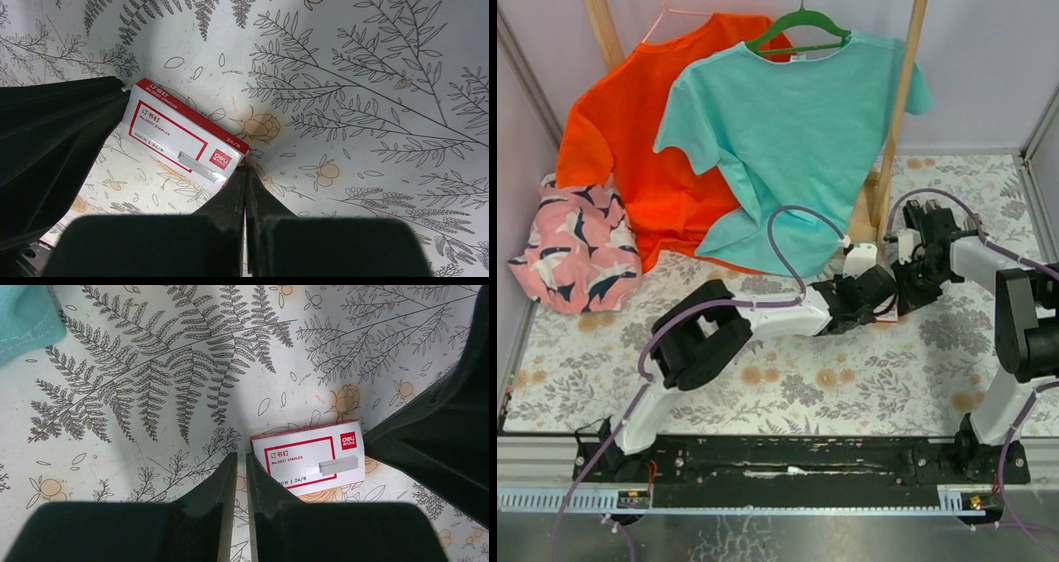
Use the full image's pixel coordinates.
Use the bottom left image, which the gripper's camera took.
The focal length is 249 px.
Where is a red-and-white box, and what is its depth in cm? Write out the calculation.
Location: (314, 458)
Opposite edges: (305, 427), (315, 492)
Size in pixels = sqrt((315 - 305)^2 + (492 - 427)^2) = 66 px
Physical size: about 4.0 cm
Distance from the camera = focal length * physical size / size in pixels = 249 * 4.0 / 66 = 15.1 cm
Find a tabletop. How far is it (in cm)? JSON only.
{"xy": [173, 371], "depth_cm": 14.1}
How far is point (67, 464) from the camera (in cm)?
13.6
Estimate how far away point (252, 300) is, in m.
0.144
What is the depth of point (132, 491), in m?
0.144
